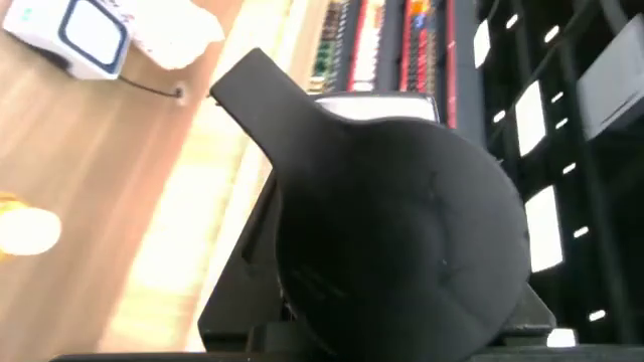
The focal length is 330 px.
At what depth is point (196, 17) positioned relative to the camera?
638 millimetres

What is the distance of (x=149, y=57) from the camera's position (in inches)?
23.42

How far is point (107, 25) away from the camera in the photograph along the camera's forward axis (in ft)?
1.542

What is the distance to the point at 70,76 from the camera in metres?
0.454

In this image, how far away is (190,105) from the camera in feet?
2.370

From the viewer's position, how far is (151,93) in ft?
1.981
